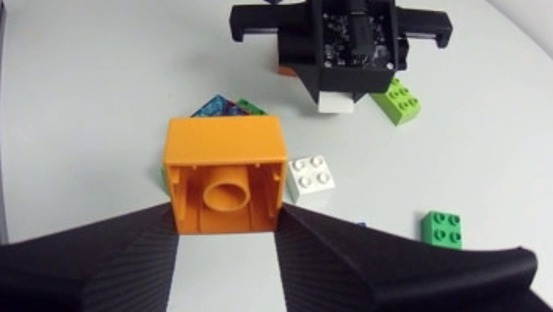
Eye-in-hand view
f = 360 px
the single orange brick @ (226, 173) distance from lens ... 9.6 centimetres.
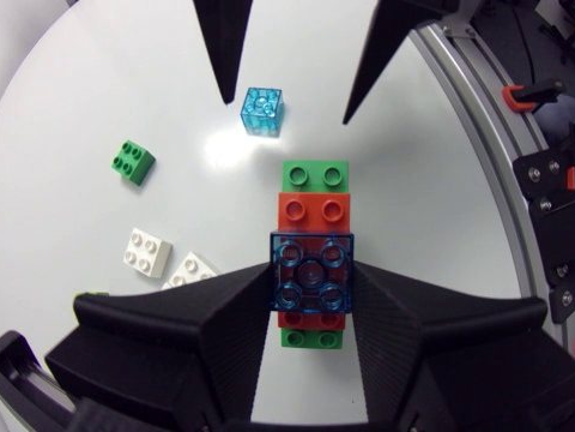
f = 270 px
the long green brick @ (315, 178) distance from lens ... 12.4 centimetres.
